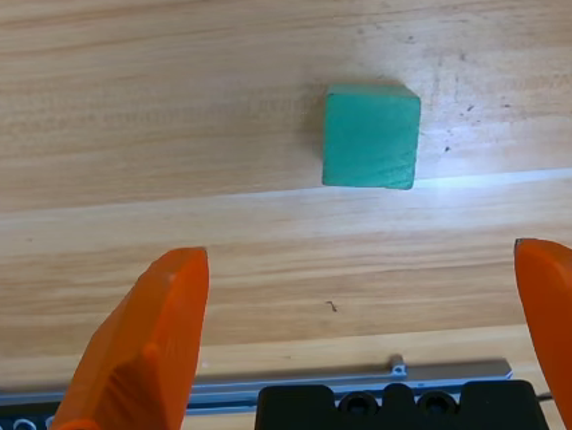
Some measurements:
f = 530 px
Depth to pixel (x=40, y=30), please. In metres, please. ~0.264 metres
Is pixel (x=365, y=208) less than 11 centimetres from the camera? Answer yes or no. No
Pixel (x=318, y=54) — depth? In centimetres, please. ~25.5 centimetres
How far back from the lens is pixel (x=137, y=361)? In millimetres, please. ~95 millimetres
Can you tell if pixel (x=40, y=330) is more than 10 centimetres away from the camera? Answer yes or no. Yes
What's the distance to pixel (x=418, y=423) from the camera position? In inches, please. ~2.9 inches
